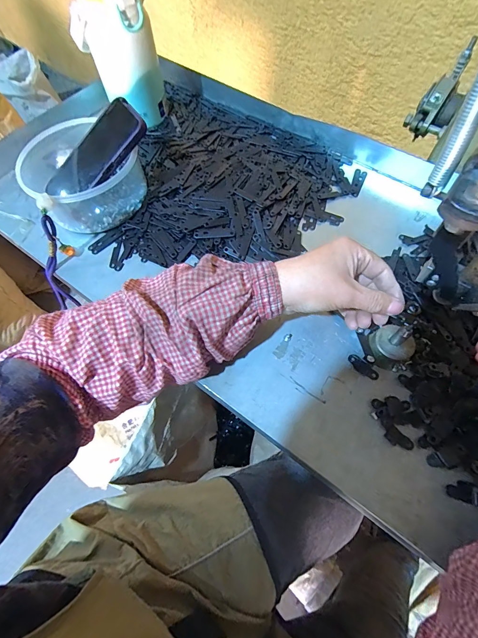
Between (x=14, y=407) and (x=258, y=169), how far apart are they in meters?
0.39

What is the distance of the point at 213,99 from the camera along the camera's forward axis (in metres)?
0.54

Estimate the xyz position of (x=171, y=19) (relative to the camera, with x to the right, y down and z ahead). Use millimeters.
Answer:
(-282, -1241, 1286)

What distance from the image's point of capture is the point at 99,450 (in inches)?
39.70

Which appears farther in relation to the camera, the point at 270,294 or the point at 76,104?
the point at 76,104

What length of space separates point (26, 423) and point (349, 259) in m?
0.28

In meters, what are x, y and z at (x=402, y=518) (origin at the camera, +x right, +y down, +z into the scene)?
(0.138, 0.169, 0.265)

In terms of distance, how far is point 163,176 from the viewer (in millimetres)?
450

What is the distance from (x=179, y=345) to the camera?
26.6 cm

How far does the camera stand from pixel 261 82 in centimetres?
125.5

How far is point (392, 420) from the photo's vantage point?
30.2 centimetres

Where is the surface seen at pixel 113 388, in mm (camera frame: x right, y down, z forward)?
(-110, 61, 273)

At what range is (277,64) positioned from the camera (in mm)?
1160

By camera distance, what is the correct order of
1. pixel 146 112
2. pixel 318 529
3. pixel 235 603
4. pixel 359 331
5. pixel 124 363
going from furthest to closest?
pixel 146 112
pixel 318 529
pixel 235 603
pixel 359 331
pixel 124 363

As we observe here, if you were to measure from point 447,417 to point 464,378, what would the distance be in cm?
4.2

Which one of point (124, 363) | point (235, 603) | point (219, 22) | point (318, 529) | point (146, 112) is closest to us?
point (124, 363)

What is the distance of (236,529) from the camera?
41.4 centimetres

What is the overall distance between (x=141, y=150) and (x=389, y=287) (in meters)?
0.41

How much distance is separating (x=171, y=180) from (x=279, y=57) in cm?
105.8

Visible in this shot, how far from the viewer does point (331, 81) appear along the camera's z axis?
108.2cm

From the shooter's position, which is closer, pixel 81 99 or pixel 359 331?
pixel 359 331

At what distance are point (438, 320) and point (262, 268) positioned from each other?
20.7 cm
